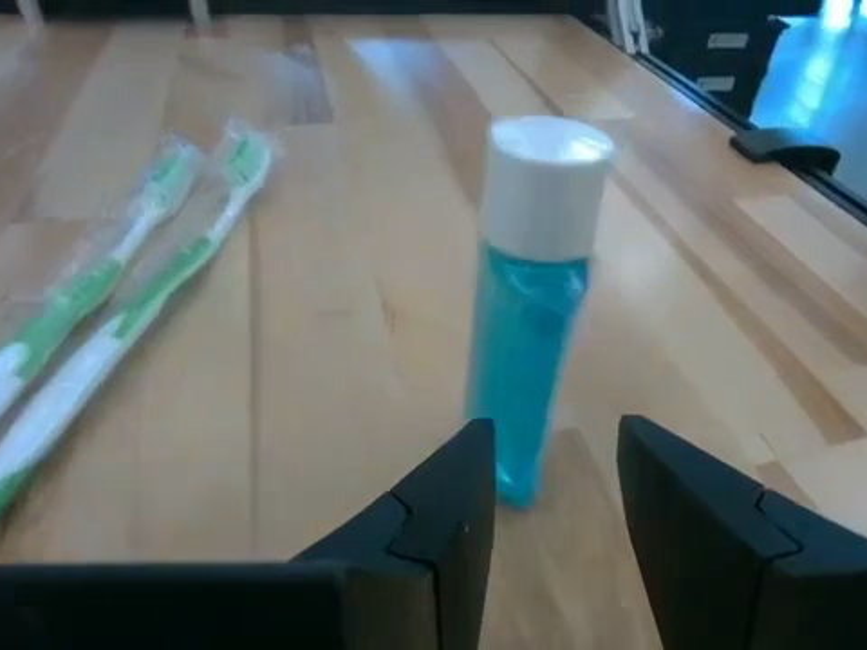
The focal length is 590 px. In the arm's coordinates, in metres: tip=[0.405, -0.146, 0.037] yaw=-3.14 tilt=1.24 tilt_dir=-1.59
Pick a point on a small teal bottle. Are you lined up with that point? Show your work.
Small teal bottle: at (533, 307)
Where the gripper would land, going straight down: (537, 563)
Gap right in the image ≈ -0.006 m
Gap up in the image ≈ 0.017 m
Image right, in the arm's axes = (cos(yaw), sin(yaw)) = (cos(-3.14), sin(-3.14)) = (-1.000, -0.002)
Image up, in the arm's axes = (-sin(yaw), cos(yaw)) = (0.002, -1.000)
Move = gap right * image right + gap up * image up = -0.006 * (-1.000, -0.002) + 0.017 * (0.002, -1.000) = (0.006, -0.017) m
Target = tip + move = (0.405, -0.146) + (0.006, -0.017) = (0.411, -0.163) m
Length of the move = sqrt(0.006^2 + (-0.017)^2) = 0.018 m
Lined up (within 0.02 m)? 0.018 < 0.02, so yes
